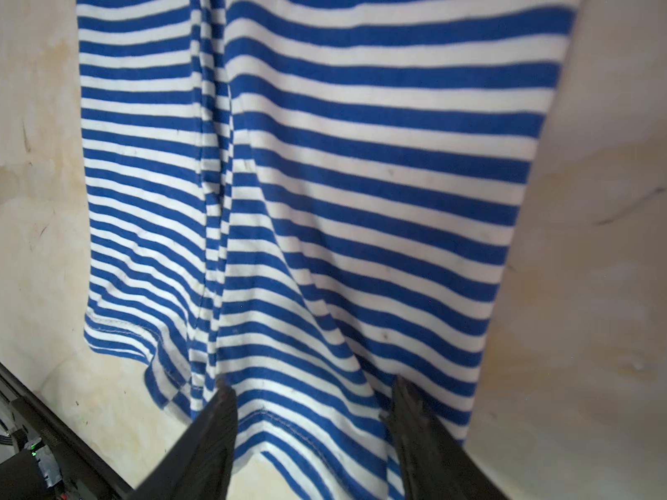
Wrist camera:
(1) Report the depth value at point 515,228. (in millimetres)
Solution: That's 77 millimetres.
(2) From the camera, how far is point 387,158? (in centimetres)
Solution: Around 8.2 centimetres.
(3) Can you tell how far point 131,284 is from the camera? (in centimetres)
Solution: 15.2 centimetres, roughly.
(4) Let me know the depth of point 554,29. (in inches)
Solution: It's roughly 2.4 inches from the lens.
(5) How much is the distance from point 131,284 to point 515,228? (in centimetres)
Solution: Estimated: 18.1 centimetres.
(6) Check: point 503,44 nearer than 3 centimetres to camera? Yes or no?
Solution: No.
